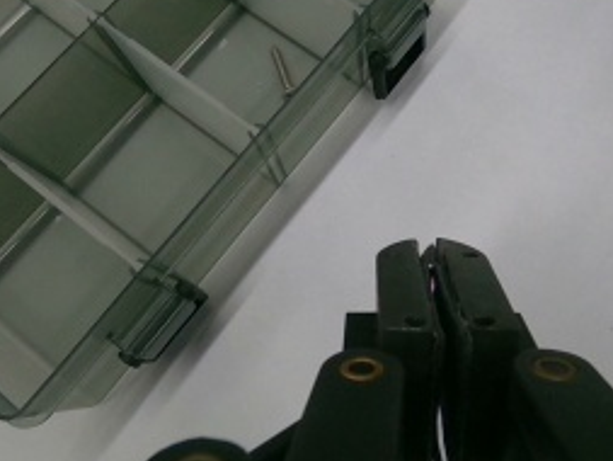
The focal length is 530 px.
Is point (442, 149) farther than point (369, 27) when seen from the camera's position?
Yes

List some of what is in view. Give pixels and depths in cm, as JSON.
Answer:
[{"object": "small screw", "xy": [284, 71], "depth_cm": 19.6}]

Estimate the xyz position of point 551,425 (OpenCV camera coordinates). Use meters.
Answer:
(0.028, 0.023, 0.057)

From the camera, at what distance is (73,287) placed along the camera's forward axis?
188mm

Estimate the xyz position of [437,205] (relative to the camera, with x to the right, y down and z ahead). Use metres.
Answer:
(0.046, -0.009, 0.180)

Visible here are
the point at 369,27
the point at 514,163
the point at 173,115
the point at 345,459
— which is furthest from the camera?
the point at 173,115

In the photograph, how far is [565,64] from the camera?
187 millimetres

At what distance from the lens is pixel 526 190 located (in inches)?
6.95

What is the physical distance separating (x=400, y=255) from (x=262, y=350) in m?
0.084

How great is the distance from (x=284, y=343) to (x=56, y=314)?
0.254 feet

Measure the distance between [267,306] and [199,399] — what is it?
36 millimetres

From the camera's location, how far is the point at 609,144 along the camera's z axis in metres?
0.177

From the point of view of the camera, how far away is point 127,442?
17.2 centimetres

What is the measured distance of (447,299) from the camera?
0.284ft

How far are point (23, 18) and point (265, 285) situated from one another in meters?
0.142

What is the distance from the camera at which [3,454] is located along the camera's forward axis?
176 millimetres

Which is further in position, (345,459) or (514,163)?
(514,163)

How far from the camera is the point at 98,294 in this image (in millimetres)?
186
